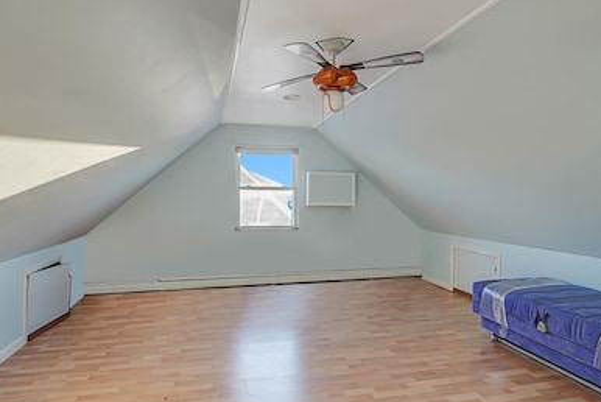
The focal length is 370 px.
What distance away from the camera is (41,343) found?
3196 millimetres

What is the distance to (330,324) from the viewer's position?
383 cm

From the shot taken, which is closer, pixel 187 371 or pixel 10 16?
pixel 10 16

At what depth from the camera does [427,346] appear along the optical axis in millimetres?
3307

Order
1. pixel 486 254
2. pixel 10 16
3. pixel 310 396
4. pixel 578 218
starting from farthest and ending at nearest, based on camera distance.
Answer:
pixel 486 254 → pixel 578 218 → pixel 310 396 → pixel 10 16

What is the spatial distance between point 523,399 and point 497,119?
1852mm

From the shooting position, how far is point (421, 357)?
3.08 meters

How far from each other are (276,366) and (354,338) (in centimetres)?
91

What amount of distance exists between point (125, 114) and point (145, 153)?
1137 mm

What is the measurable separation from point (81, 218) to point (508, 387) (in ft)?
12.7

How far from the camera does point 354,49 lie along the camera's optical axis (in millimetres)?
2568

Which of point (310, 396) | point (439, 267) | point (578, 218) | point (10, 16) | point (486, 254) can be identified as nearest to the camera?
point (10, 16)

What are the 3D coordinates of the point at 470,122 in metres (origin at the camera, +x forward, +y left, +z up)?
(2.77, -1.23, 0.57)

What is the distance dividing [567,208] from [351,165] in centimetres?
317

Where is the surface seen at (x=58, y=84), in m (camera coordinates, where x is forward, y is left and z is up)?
(1.31, 0.87, 0.42)

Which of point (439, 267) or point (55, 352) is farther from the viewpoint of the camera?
point (439, 267)

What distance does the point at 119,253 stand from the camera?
4.88 metres

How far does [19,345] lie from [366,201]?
15.0ft

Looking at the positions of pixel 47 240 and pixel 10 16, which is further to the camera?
pixel 47 240

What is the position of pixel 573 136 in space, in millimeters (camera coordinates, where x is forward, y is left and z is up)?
(2252, -1592, 377)

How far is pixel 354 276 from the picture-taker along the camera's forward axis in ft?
19.0

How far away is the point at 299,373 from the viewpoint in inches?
109

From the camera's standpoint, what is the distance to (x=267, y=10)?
2040 millimetres
